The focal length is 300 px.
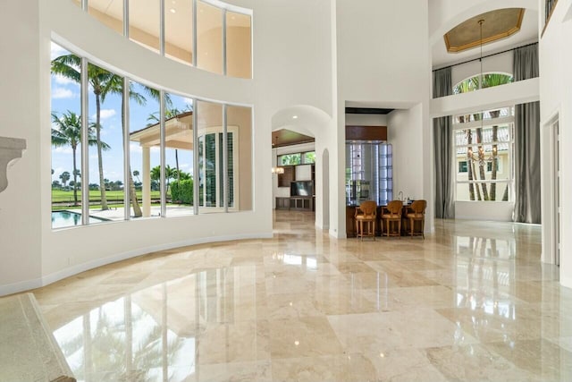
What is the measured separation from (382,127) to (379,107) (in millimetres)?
1102

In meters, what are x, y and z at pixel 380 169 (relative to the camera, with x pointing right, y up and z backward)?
(2.98, 0.68, -9.54)

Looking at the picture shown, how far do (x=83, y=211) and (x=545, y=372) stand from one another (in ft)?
19.9

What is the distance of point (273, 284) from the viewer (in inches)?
169

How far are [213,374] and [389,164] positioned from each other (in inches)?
341

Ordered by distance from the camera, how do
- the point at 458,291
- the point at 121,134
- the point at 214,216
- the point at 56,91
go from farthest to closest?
the point at 214,216
the point at 121,134
the point at 56,91
the point at 458,291

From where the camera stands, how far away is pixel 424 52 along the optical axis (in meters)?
8.19

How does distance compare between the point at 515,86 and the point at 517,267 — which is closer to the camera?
the point at 517,267

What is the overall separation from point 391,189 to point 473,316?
673cm

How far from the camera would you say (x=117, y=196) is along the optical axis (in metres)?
5.78

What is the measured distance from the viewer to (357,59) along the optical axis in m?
8.00

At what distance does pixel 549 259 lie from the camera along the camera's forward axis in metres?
5.27

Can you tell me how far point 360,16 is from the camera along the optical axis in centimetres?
800

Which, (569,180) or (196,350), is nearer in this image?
(196,350)

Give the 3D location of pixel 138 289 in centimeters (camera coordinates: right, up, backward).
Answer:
(-197, -132, -406)

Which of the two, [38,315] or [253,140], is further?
[253,140]

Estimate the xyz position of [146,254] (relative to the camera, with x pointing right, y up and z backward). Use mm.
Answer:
(-2863, -1299, -6188)

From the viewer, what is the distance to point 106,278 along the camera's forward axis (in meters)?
4.54

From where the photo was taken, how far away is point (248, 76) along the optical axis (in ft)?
26.4

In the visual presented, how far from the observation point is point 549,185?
5203 millimetres

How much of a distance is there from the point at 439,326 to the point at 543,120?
4389 mm

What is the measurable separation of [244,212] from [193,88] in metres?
3.31

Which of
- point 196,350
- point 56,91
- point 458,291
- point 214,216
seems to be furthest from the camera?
point 214,216
